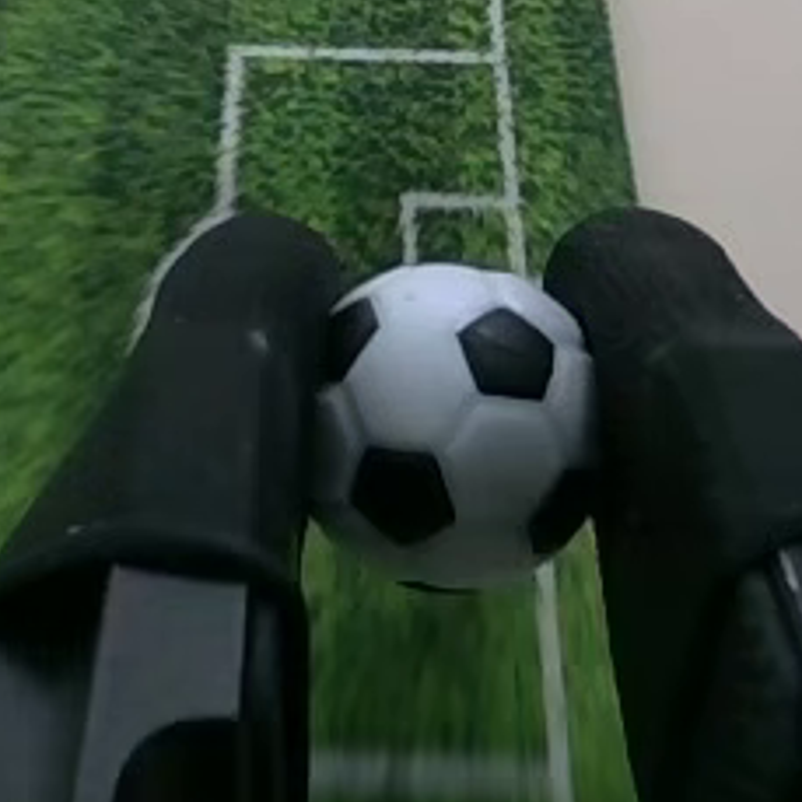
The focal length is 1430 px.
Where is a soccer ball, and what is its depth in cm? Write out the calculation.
Pixel: (450, 415)
Edges: (449, 590), (460, 268)
Apparent size = √((460 - 449)² + (590 - 268)²) = 322 px
True size ≈ 2.0 cm
Depth = focal length · true size / apparent size = 1430 · 2.0 / 322 = 8.9 cm
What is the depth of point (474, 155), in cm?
15.6
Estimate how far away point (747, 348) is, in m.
0.08
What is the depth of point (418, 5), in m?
0.17
